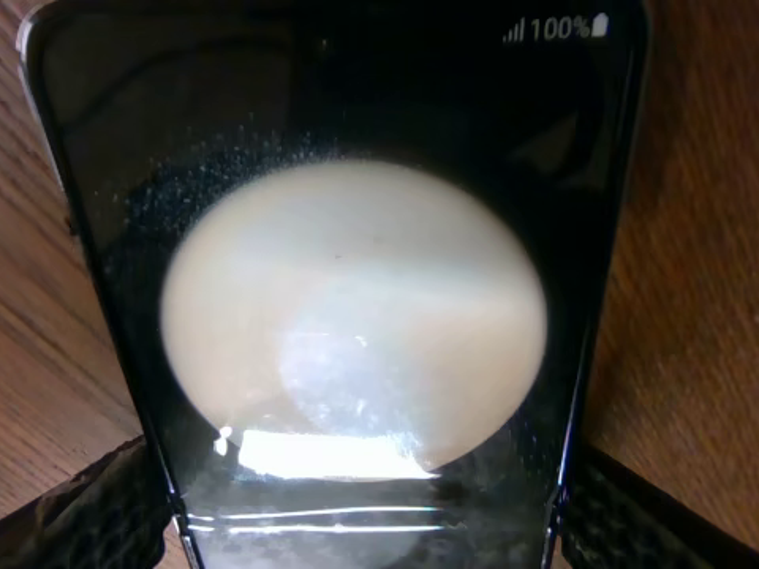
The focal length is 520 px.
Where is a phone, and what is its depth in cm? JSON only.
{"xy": [195, 95], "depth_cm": 6.0}
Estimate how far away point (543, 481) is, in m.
0.09
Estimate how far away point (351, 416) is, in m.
0.08
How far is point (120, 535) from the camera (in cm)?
8.0
